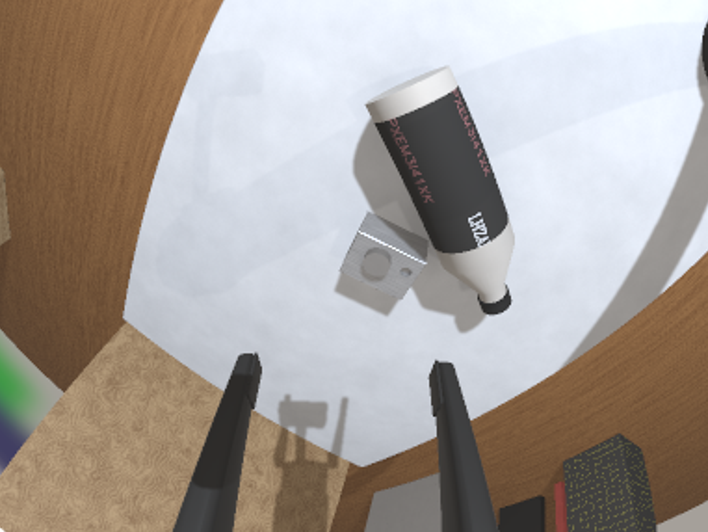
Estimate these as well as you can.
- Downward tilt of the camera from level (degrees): 53
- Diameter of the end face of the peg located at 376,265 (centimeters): 2.4
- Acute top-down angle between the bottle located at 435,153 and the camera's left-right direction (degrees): 62
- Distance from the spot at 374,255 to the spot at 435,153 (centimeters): 10.7
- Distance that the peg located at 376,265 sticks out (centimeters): 0.9
